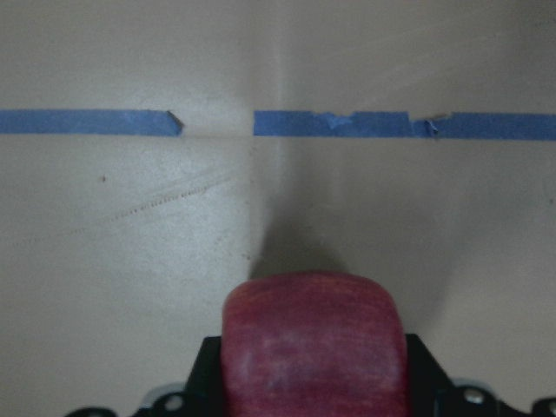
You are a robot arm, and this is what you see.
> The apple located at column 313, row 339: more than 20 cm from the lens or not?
nope
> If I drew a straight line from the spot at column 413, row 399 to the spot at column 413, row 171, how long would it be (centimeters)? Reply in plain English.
Looks like 8.3 cm.
